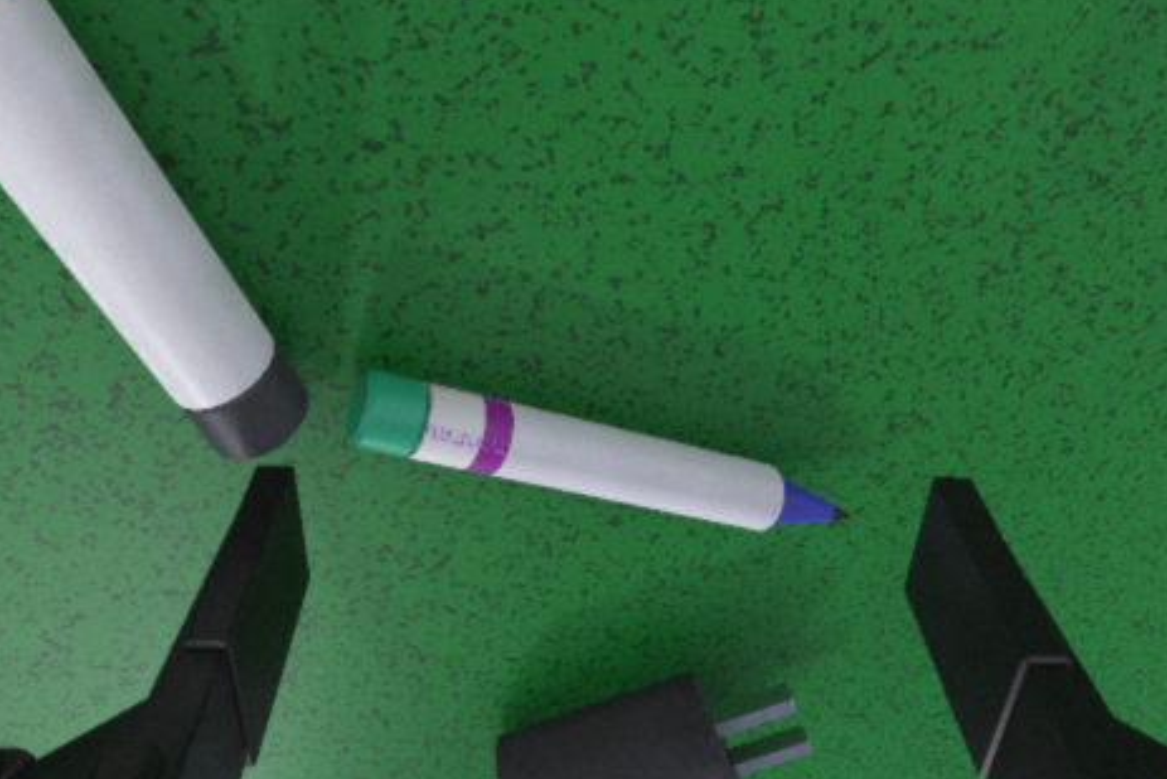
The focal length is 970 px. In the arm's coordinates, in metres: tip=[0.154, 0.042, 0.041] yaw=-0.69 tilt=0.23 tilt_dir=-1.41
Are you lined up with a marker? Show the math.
Marker: at (570, 455)
Going straight down, the gripper lands at: (597, 482)
Offset right in the image: about -0.004 m
Offset up in the image: about 0.005 m
Image right, in the arm's axes = (cos(yaw), sin(yaw)) = (cos(-0.69), sin(-0.69)) = (0.771, -0.637)
Image up, in the arm's axes = (-sin(yaw), cos(yaw)) = (0.637, 0.771)
Move = offset right * image right + offset up * image up = -0.004 * (0.771, -0.637) + 0.005 * (0.637, 0.771) = (0.000, 0.006) m
Goal = tip + move = (0.154, 0.042) + (0.000, 0.006) = (0.154, 0.048) m
Distance to move = sqrt(0.000^2 + 0.006^2) = 0.006 m
Lined up (within 0.02 m)? 0.006 < 0.02, so yes
